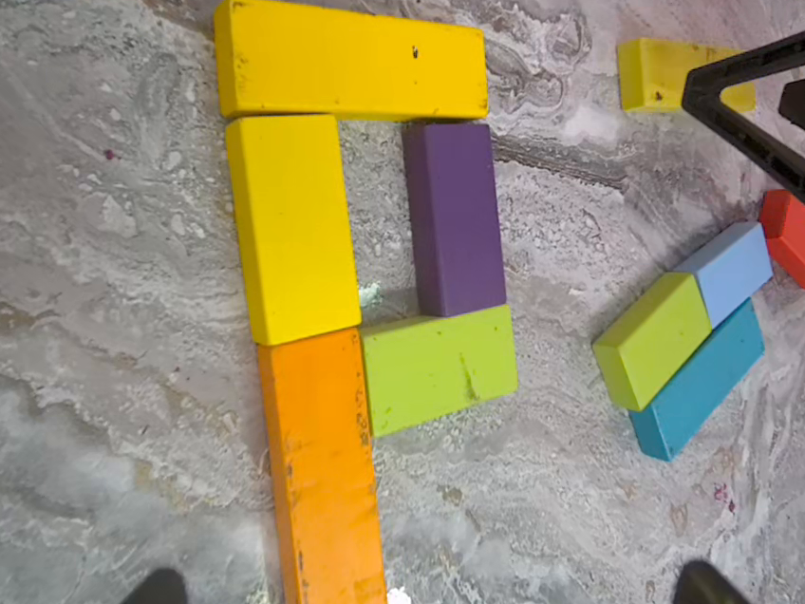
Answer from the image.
7 cm of clearance, enough for the skewed lime green block at (437,363)?
A) Yes
B) No

A)

4.1 cm of clearance, enough for the long yellow block at (304,58)?
A) Yes
B) No

A)

8 cm of clearance, enough for the purple block at (450,173)?
A) Yes
B) No

A)

Guess how far the purple block at (450,173) is from the lens.
A) 12.5 cm
B) 21.6 cm
C) 7.2 cm
D) 4.2 cm

B)

Estimate the distance between the camera and the skewed lime green block at (437,363).
A) 21.0 cm
B) 11.0 cm

A)

